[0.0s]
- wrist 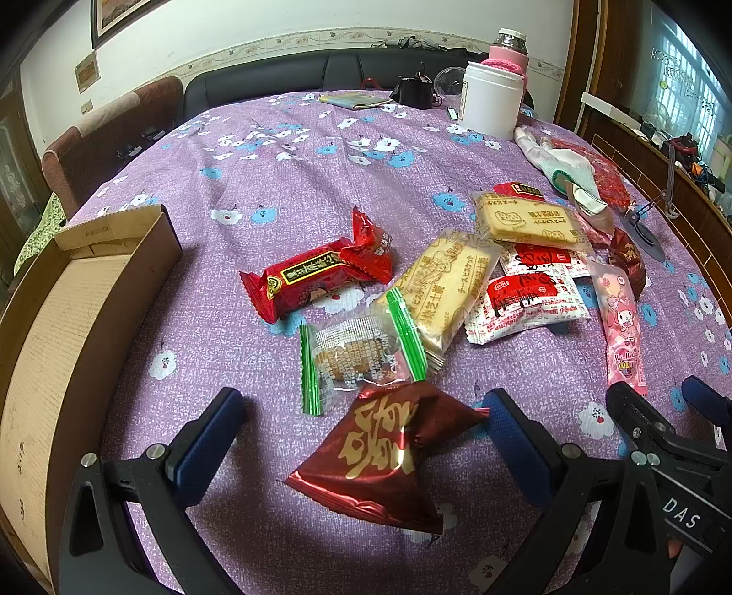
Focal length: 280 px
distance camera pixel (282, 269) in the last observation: approx. 5.3 in
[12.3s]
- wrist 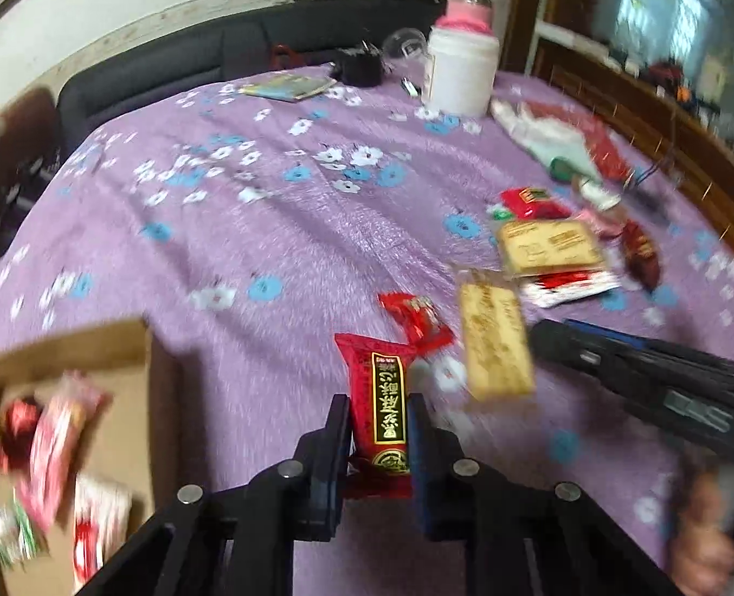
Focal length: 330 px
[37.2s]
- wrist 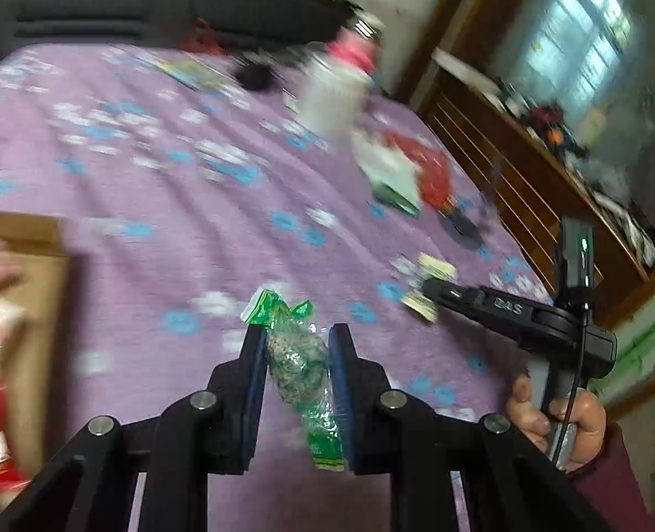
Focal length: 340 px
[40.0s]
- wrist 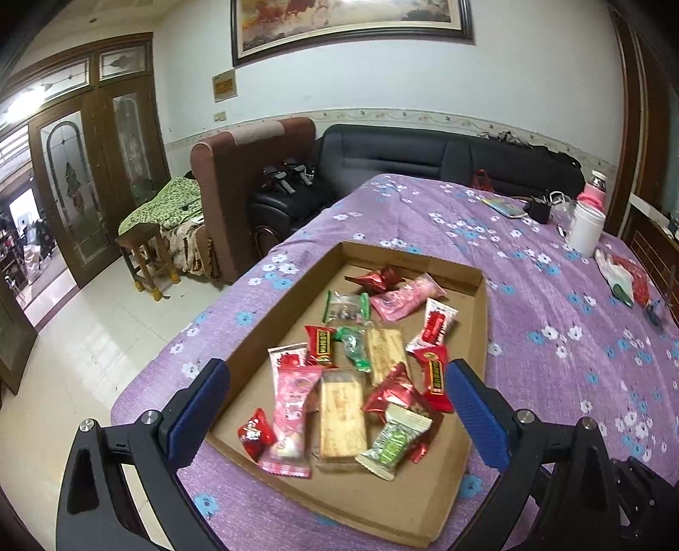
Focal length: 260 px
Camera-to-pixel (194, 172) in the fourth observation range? approx. 44.7 in
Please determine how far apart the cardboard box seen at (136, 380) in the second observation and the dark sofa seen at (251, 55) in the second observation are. approx. 51.0 in
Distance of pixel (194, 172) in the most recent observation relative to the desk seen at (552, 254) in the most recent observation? approx. 59.1 in
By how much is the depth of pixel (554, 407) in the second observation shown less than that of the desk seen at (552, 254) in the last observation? 9.3 in
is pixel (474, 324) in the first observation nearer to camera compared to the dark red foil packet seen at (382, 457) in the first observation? no
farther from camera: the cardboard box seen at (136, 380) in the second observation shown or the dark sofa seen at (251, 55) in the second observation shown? the dark sofa
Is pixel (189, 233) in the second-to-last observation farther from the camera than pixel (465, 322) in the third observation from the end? yes
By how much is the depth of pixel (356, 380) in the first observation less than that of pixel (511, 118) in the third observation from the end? 8.7 in
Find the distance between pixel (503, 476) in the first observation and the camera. approx. 3.5 in
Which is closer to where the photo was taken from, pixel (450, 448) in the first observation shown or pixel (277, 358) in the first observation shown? pixel (450, 448) in the first observation shown
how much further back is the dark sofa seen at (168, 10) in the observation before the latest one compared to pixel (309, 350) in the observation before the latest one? approx. 32.8 in
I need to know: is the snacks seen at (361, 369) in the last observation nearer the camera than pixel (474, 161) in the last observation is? yes
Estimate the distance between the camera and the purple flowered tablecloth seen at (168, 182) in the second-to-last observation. approx. 11.5 in
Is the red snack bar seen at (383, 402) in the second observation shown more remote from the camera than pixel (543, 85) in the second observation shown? no
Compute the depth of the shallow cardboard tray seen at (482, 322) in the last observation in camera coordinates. approx. 9.6 in
